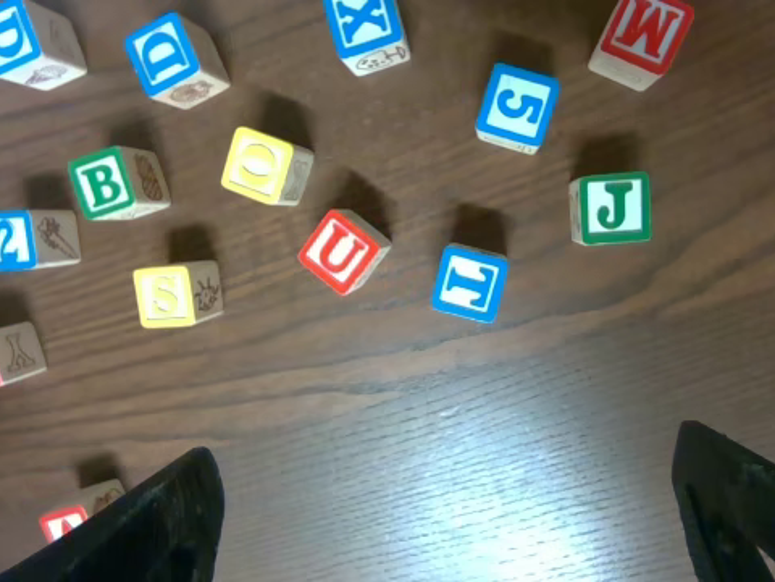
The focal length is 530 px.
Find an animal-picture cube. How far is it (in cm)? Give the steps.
Pixel: (268, 164)
Edge pixels: (228, 156), (306, 183)
Span in pixels = √((306 - 228)² + (183 - 156)²) = 83 px
Actual span ≈ 3.8 cm
Distance = focal length · actual span / span in pixels = 530 · 3.8 / 83 = 24.3 cm
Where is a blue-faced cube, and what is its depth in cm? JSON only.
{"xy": [25, 34], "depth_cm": 25.1}
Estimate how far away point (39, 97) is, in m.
0.287
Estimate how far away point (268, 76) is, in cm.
27.0
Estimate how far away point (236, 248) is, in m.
0.285
